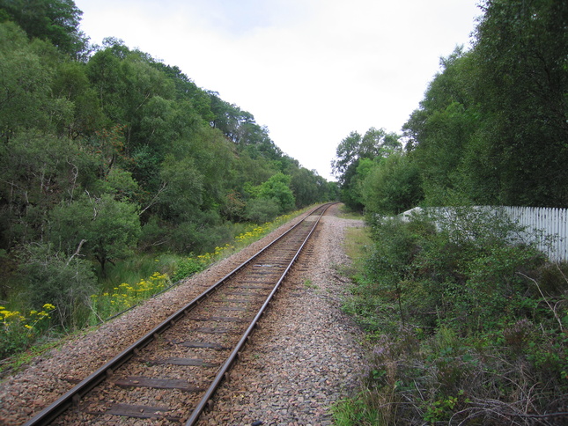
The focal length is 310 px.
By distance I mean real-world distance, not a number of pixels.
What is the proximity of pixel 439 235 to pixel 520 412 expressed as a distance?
5.24 m

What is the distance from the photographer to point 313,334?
563cm

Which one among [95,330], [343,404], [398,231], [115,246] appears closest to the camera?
[343,404]

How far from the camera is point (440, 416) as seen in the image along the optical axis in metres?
3.07

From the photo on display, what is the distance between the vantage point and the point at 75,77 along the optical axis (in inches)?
615

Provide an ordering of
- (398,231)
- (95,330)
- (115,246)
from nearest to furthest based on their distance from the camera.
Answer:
(95,330) → (398,231) → (115,246)

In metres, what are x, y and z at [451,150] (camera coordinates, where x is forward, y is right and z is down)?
(14.68, 8.00, -2.97)

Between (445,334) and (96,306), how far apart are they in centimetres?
754

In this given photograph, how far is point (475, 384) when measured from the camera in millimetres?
3172

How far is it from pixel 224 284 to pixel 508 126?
8.28 m

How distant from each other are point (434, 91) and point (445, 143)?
1260 centimetres

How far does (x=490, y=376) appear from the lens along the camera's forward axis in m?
3.27

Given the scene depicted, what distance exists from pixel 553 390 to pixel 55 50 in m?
27.0

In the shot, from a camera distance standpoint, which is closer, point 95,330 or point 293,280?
point 95,330

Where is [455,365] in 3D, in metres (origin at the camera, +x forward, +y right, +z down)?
(3.41, 1.91, 1.70)

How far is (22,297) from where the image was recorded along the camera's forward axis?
8.00m

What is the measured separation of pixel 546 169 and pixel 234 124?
72706 millimetres

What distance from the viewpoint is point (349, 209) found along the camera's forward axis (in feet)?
169

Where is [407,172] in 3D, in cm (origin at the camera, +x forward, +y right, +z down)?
(2028, 814, -270)

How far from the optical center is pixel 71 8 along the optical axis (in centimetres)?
2970

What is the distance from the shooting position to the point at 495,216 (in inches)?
279

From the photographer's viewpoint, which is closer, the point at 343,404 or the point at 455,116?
the point at 343,404

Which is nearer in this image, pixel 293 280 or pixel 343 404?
pixel 343 404
